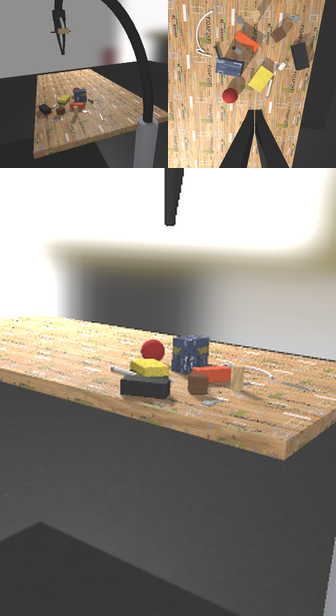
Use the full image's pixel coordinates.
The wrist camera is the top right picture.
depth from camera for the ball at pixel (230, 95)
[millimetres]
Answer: about 396 millimetres
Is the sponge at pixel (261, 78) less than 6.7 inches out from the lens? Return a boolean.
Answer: false
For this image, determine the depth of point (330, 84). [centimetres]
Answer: about 120.3 centimetres
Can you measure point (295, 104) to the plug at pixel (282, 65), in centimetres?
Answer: about 16.8 centimetres
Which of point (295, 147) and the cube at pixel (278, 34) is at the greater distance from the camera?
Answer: point (295, 147)
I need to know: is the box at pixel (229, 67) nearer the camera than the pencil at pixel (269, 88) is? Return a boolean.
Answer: true
